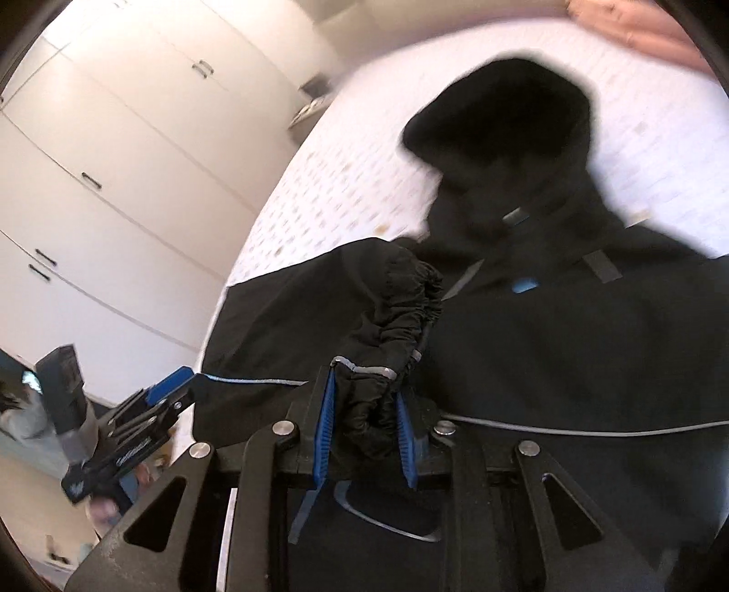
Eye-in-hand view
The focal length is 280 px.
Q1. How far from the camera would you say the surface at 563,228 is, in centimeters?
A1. 22.2 centimeters.

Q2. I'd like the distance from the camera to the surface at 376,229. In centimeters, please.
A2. 41.3 centimeters.

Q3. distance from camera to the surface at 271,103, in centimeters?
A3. 152.5 centimeters.

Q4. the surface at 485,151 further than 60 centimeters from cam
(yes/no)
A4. No.

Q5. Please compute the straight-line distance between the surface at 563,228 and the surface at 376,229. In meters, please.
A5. 0.264 meters.

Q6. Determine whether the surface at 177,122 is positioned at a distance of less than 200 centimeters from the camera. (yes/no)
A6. Yes.

